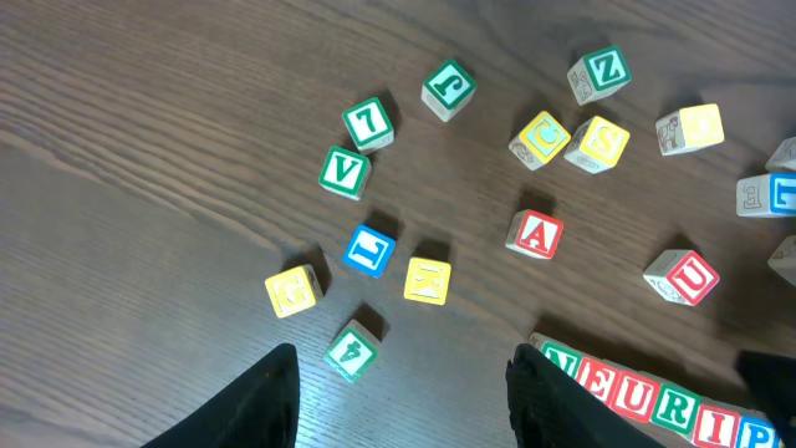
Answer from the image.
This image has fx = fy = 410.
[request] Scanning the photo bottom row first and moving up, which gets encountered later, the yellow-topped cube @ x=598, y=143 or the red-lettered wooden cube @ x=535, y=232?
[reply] the yellow-topped cube
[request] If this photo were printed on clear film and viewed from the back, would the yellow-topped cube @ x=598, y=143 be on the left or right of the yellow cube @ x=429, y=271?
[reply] left
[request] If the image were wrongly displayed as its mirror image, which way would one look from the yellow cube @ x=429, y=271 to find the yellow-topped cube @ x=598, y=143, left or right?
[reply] left
